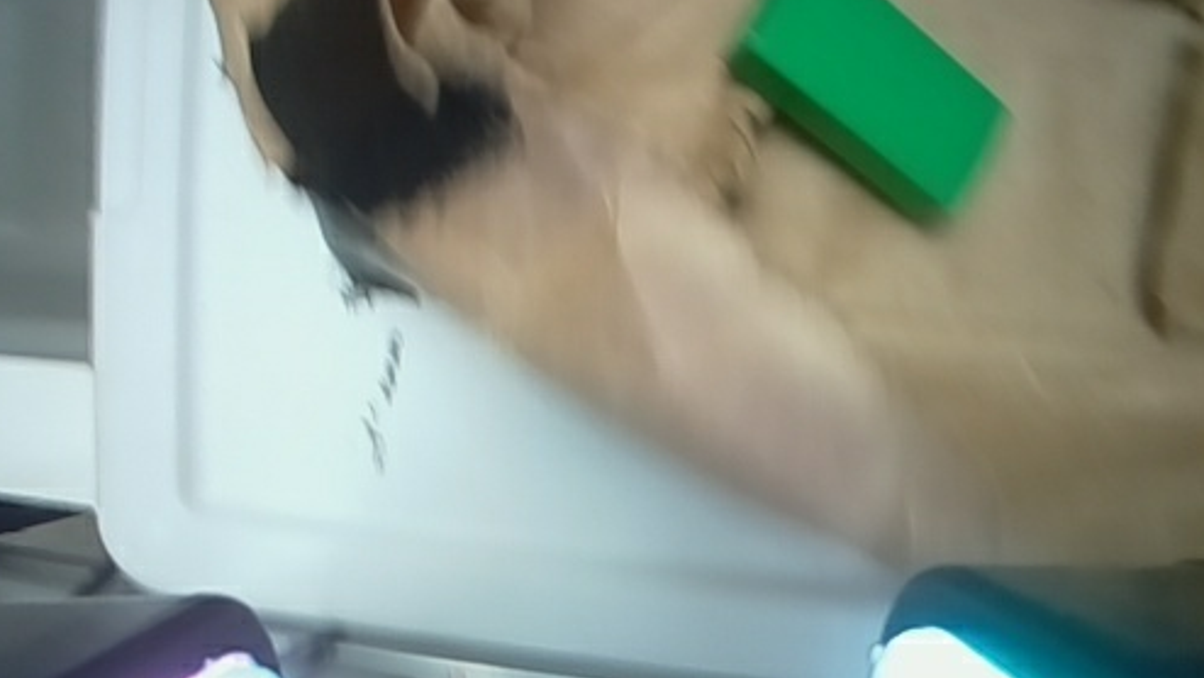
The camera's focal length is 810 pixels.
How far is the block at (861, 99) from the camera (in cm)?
17.2
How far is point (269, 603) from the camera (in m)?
0.222
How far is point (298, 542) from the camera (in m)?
0.220
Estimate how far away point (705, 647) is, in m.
0.207
